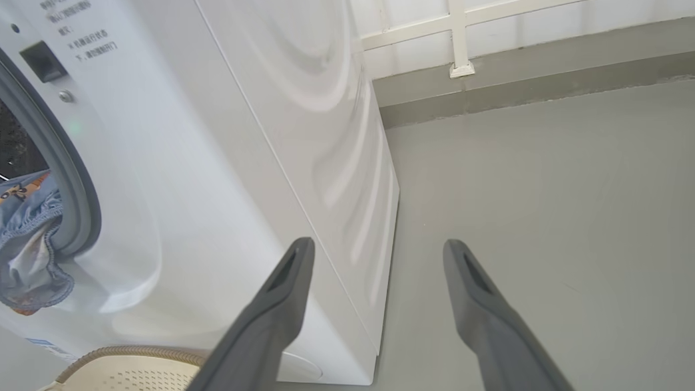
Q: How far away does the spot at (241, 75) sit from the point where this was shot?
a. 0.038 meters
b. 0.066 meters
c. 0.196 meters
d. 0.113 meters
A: c
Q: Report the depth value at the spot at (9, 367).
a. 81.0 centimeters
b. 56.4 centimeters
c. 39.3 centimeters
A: b
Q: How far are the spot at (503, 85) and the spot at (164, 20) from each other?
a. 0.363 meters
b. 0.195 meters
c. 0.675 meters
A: c
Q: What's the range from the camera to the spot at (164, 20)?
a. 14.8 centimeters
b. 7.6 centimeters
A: a
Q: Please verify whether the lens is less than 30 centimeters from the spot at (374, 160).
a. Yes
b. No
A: b
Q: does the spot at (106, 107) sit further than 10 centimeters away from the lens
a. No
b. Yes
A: b
